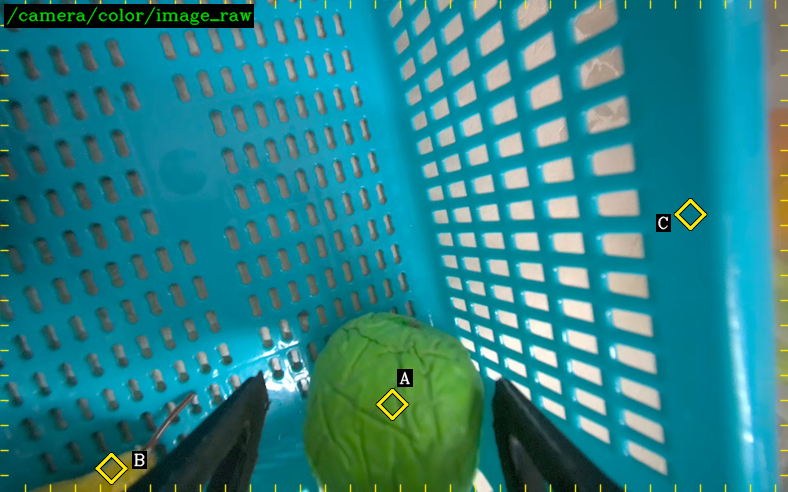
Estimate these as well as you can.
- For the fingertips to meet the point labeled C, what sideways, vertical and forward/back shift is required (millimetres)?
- right: 71 millimeters, up: 64 millimeters, back: 5 millimeters
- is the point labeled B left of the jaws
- yes
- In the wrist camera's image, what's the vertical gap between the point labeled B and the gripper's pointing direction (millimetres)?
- down: 33 millimeters
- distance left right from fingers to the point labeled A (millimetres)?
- right: 5 millimeters
